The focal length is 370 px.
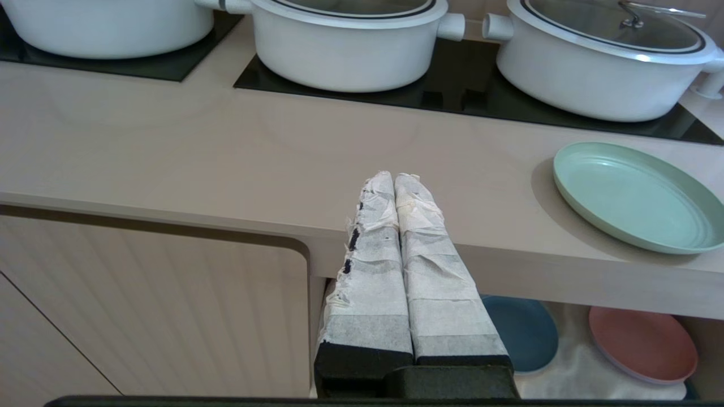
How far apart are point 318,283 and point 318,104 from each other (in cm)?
26.5

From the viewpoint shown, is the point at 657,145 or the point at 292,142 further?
the point at 657,145

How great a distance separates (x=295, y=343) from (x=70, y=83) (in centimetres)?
49.5

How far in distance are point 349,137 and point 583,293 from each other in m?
0.345

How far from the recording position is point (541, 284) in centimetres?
41.9

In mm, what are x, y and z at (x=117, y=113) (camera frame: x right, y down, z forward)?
(-323, -124, 486)

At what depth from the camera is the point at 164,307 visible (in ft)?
1.588

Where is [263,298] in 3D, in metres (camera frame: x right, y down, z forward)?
(-0.120, 0.110, 0.451)

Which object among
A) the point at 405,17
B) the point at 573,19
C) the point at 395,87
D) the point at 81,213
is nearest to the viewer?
the point at 81,213

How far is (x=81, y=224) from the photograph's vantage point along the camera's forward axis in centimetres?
38.7

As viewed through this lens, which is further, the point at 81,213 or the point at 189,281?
the point at 189,281

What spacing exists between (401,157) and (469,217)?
122 millimetres

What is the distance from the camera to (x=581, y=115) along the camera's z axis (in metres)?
0.613

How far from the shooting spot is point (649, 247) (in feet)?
1.248

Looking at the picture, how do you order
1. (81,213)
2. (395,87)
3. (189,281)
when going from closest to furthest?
(81,213) → (189,281) → (395,87)

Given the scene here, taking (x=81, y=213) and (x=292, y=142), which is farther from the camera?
(x=292, y=142)

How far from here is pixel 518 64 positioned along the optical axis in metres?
0.632

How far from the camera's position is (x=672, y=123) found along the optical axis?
62.1 cm

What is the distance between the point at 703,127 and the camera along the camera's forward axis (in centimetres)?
62.0

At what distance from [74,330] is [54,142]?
292 millimetres

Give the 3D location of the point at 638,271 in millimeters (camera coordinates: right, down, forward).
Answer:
(297, 69, 395)

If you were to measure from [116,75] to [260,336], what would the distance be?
0.447 m

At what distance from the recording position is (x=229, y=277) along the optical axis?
42.8cm
